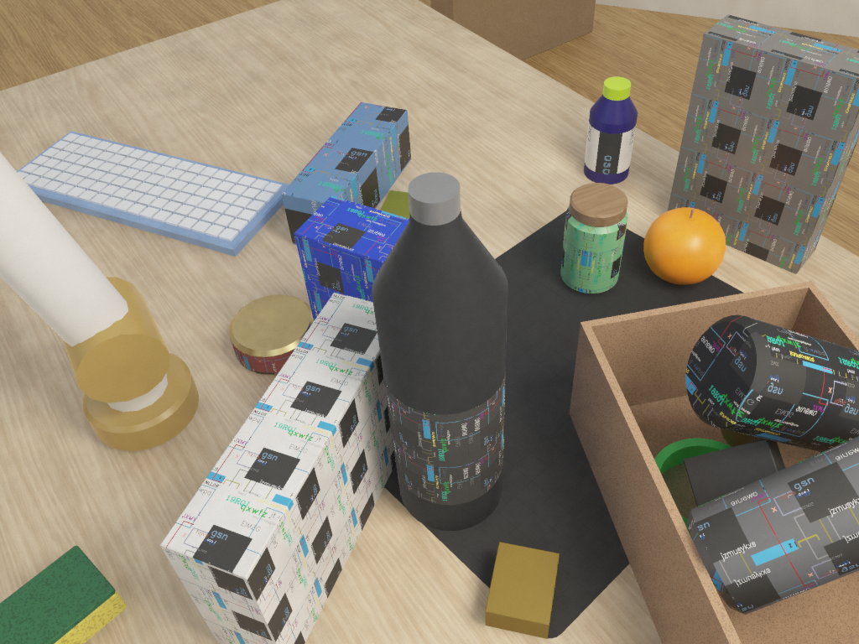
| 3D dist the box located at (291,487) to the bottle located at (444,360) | 12.9 centimetres. |
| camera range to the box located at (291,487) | 50.9 centimetres. |
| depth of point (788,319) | 67.7 centimetres. |
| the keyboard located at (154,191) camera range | 97.2 centimetres. |
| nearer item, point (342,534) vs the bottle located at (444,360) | The bottle located at (444,360). |
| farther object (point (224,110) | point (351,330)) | Point (224,110). |
